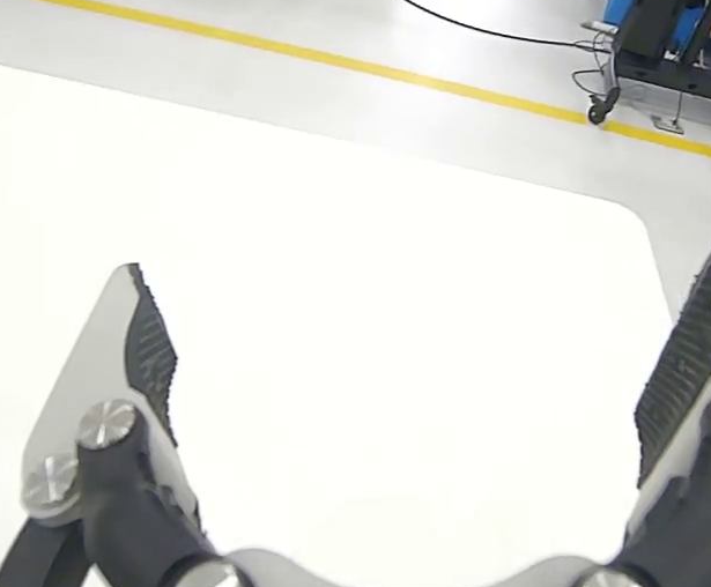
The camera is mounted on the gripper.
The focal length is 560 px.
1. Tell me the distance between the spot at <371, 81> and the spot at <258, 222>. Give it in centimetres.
Around 170.3 centimetres, point to point.
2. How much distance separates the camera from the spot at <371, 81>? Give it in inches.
76.7 inches, roughly.
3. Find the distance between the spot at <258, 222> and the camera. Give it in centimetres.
It's 41.7 centimetres away.
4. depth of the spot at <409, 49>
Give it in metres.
I'd estimate 2.171 metres.
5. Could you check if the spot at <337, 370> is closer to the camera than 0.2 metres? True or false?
False
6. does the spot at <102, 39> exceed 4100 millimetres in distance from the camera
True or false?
False
